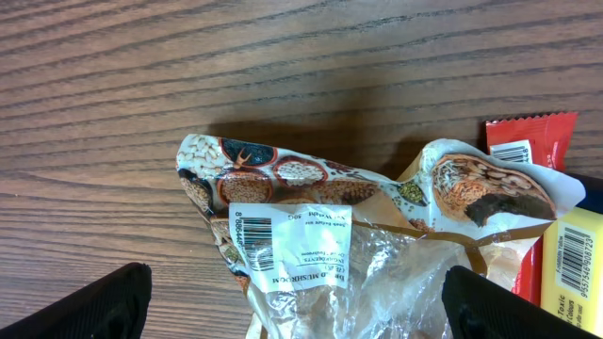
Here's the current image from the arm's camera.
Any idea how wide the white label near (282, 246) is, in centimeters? 4.6 centimeters.
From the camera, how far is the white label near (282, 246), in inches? 4.8 inches.
